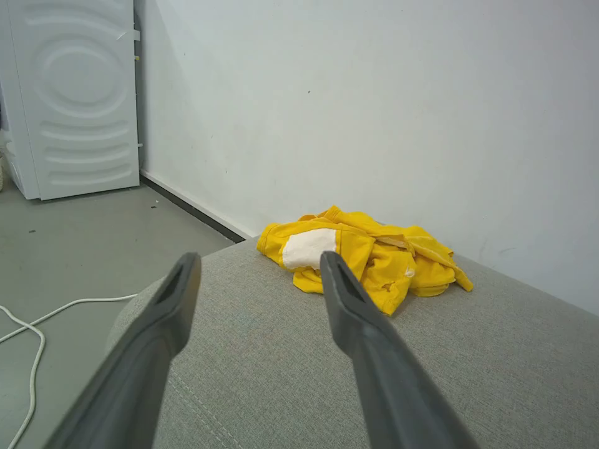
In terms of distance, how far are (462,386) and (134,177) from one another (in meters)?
1.535

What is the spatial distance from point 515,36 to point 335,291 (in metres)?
0.690

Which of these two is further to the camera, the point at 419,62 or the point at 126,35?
the point at 126,35

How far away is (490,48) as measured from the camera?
1.903ft

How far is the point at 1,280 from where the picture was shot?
2.618 ft

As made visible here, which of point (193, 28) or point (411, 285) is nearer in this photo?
point (411, 285)

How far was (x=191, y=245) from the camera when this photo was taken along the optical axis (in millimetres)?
1138

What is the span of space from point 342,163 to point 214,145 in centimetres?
54.3

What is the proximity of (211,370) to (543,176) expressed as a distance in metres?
0.639

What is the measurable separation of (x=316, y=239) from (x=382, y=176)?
0.450 m

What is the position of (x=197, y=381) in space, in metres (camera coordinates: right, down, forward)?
(-0.093, 0.143, 0.278)

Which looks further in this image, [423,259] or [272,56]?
[272,56]

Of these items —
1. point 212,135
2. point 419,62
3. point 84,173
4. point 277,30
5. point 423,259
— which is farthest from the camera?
point 84,173

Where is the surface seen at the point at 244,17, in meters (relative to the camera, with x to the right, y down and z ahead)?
(-0.163, -0.624, 0.901)

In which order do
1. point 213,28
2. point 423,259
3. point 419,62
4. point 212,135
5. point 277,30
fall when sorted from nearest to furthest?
point 423,259 → point 419,62 → point 277,30 → point 213,28 → point 212,135

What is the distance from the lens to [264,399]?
0.265 metres

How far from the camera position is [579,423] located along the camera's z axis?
0.267 metres

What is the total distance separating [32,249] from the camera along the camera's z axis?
37.44 inches

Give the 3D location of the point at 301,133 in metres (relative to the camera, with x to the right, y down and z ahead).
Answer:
(0.004, -0.258, 0.886)

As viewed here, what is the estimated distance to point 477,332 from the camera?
0.350m

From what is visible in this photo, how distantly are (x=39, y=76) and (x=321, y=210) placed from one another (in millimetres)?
1104

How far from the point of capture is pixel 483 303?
16.13 inches

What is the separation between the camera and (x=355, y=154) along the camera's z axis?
0.801m
